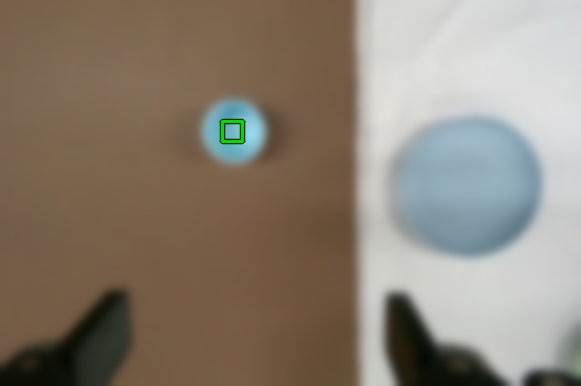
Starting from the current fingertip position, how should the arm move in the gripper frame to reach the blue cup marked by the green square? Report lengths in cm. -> left 6.1 / up 5.6 / forward 43.3
